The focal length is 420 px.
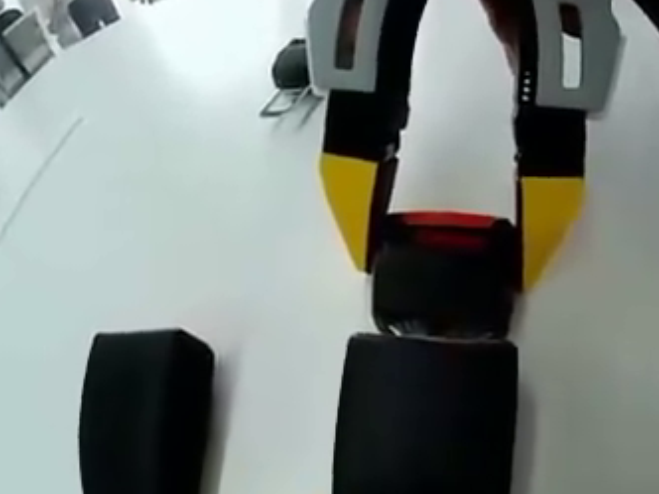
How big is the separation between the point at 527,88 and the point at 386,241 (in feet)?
0.241

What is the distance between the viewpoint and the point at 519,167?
0.124 meters

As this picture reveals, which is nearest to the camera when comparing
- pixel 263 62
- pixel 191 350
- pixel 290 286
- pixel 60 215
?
pixel 191 350

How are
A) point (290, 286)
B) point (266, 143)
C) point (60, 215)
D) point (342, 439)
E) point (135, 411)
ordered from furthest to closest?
1. point (60, 215)
2. point (266, 143)
3. point (290, 286)
4. point (135, 411)
5. point (342, 439)

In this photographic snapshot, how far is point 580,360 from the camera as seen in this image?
125mm

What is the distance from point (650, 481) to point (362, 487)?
3.87 inches

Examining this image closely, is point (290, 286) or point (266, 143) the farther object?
point (266, 143)

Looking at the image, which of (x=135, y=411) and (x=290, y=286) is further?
(x=290, y=286)

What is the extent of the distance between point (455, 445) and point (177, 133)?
267 mm

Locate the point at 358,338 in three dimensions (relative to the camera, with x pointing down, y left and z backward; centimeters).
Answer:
(2.7, -0.8, -12.1)

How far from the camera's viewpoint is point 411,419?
0.102 meters

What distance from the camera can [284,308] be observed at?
169 mm

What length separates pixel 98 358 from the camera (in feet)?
0.463

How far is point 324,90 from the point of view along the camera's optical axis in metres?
0.139

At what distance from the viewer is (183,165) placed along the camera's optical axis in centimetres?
25.2

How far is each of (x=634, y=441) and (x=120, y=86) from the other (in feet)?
1.651

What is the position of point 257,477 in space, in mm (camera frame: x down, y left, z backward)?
(79, 29, -131)

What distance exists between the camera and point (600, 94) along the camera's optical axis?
10.5 cm

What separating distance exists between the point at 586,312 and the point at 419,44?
0.228 m

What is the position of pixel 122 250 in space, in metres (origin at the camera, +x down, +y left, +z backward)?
(-0.002, 0.120, -0.221)

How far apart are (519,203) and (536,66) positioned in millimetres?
47

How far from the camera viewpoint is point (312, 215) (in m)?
0.196

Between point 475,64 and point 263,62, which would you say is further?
point 263,62
